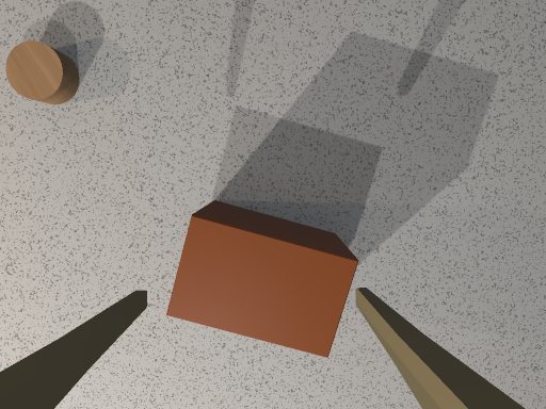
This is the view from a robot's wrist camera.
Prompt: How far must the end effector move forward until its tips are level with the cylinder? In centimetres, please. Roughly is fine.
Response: 10cm.

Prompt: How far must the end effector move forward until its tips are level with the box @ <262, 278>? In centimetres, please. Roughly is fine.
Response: 5cm.

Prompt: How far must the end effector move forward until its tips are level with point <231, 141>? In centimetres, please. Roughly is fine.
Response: 12cm.

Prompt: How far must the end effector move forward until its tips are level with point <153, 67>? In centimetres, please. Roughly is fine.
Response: 12cm.

